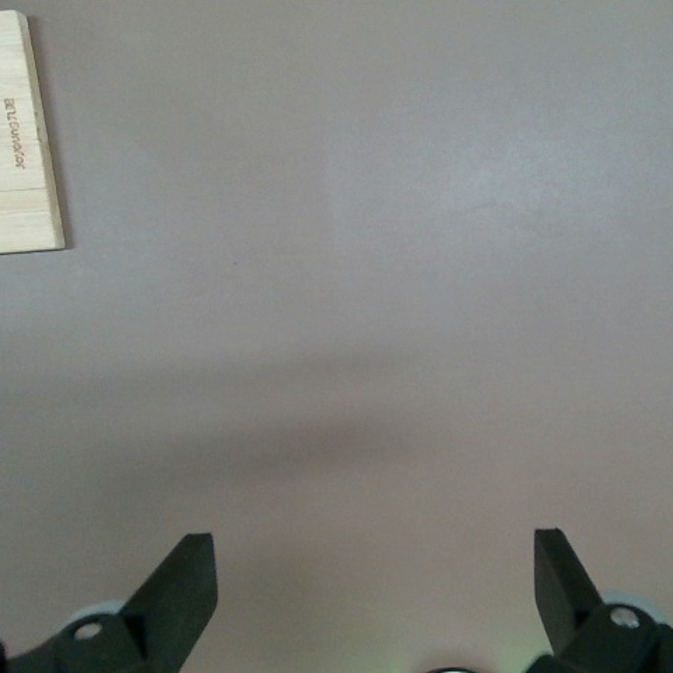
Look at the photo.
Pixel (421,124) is 0.0 cm above the tabletop.
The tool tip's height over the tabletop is 44.5 cm.
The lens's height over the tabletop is 59.7 cm.
